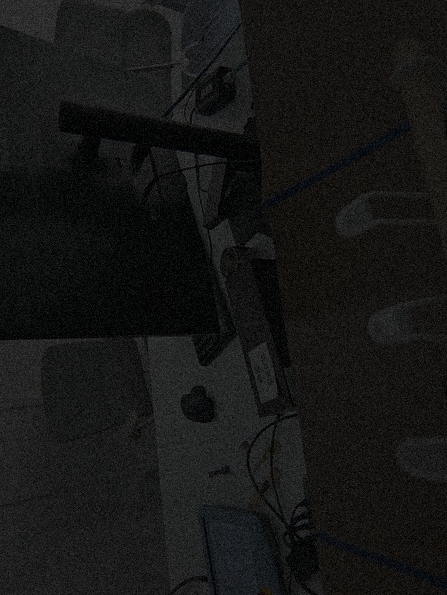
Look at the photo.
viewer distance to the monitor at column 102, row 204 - 58 centimetres.
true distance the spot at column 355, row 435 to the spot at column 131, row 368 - 163 centimetres.
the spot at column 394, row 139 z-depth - 40 centimetres.
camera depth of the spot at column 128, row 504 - 224 centimetres.
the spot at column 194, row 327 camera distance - 58 centimetres.
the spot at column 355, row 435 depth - 44 centimetres.
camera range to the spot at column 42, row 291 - 48 centimetres.
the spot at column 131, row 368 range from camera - 197 centimetres.
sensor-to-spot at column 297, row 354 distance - 51 centimetres.
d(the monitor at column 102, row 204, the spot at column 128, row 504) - 208 centimetres.
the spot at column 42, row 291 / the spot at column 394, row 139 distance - 40 centimetres.
